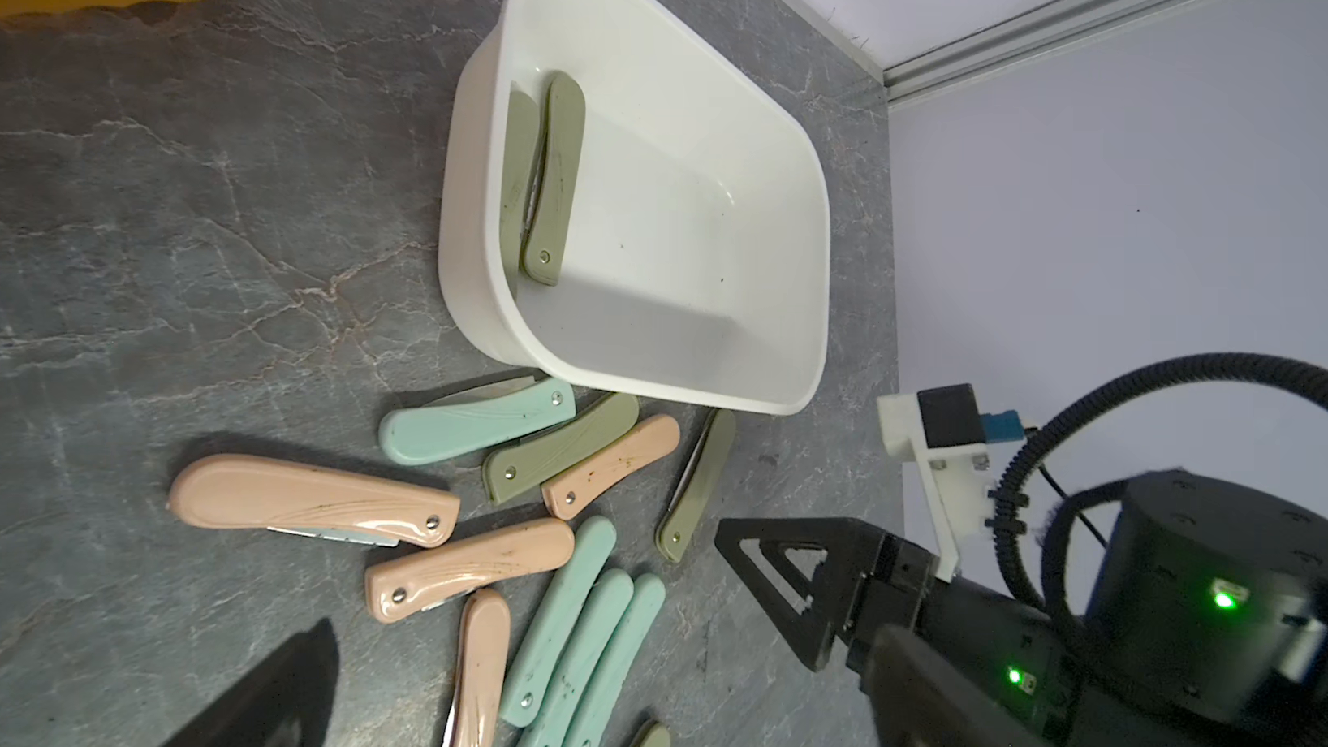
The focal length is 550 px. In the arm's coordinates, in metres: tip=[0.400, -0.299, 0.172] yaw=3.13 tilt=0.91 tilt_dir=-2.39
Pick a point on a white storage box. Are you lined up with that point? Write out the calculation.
White storage box: pixel (684, 311)
Going straight down, the gripper lands at: (319, 536)
Error right in the image ≈ 0.214 m
Error up in the image ≈ 0.102 m
Image right, in the arm's axes = (cos(yaw), sin(yaw)) = (cos(3.13), sin(3.13)) = (-1.000, 0.012)
Image up, in the arm's axes = (-sin(yaw), cos(yaw)) = (-0.012, -1.000)
Move = error right × image right + error up × image up = 0.214 × (-1.000, 0.012) + 0.102 × (-0.012, -1.000) = (-0.215, -0.099) m
Target = tip + move = (0.400, -0.299) + (-0.215, -0.099) = (0.185, -0.398) m
Length of the move = √((-0.215)² + (-0.099)²) = 0.237 m
Lined up (within 0.02 m)? 0.237 ≥ 0.02, so no
